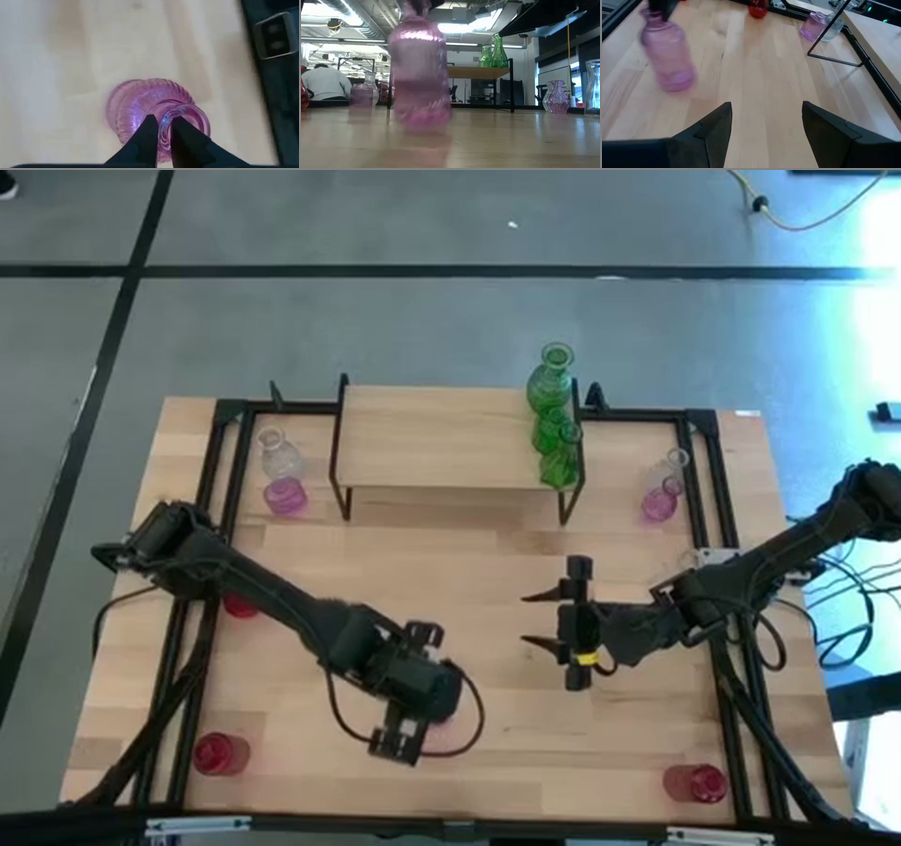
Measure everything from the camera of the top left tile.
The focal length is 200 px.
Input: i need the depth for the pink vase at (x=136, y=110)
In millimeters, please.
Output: Roughly 121 mm from the viewpoint.
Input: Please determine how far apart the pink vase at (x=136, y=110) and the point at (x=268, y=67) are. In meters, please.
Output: Best guess: 0.201 m.
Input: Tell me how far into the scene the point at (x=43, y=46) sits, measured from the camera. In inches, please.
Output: 9.0 in.
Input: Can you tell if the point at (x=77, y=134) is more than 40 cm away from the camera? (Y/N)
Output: N.
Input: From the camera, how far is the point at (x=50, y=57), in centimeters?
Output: 22.8 cm.
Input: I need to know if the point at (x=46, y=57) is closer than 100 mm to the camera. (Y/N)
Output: N.
